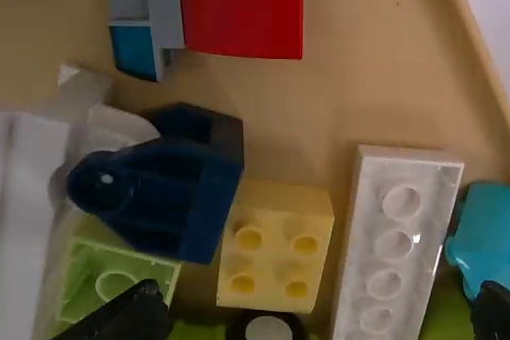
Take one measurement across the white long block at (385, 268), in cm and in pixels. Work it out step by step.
Actual span ≈ 3.3 cm
Edges: (342, 261), (434, 276)
Apparent span = sqrt((434 - 342)^2 + (276 - 261)^2) = 93 px
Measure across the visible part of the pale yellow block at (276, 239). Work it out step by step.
Actual span ≈ 4.2 cm
Edges: (265, 309), (285, 183)
Apparent span = sqrt((285 - 265)^2 + (309 - 183)^2) = 128 px
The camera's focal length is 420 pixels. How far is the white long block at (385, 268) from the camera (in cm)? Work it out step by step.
Distance from the camera = focal length * actual span / apparent span = 420 * 3.3 / 93 = 14.9 cm
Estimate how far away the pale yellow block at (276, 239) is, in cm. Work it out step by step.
Distance from the camera = focal length * actual span / apparent span = 420 * 4.2 / 128 = 13.8 cm
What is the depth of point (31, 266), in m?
0.101
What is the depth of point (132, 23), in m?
0.106
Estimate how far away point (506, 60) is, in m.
0.132
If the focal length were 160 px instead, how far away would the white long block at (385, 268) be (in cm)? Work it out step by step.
Distance from the camera = focal length * actual span / apparent span = 160 * 3.3 / 93 = 5.7 cm
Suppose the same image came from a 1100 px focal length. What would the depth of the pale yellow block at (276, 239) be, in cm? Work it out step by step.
Distance from the camera = focal length * actual span / apparent span = 1100 * 4.2 / 128 = 36.1 cm
